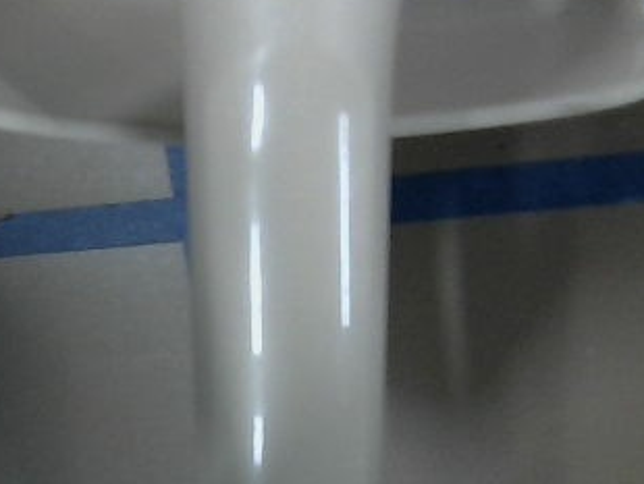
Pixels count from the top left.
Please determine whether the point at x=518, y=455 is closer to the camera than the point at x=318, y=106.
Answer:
nope
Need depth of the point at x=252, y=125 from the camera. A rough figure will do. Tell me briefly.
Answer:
0.11 meters from the camera.
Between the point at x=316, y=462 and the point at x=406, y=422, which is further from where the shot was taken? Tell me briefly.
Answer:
Farther: the point at x=406, y=422
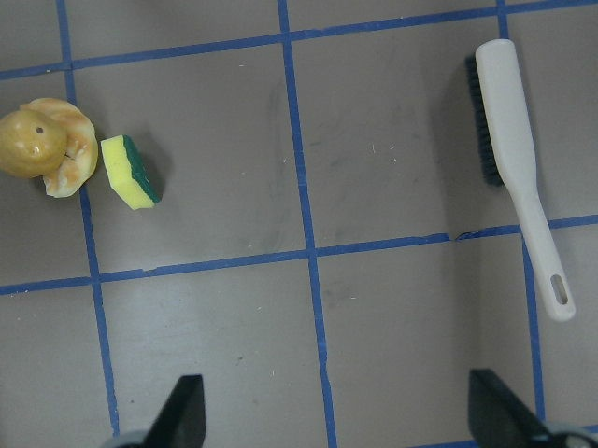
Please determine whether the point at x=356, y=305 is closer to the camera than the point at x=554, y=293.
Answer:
nope
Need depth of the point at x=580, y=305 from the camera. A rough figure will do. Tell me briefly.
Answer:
0.48 meters from the camera.
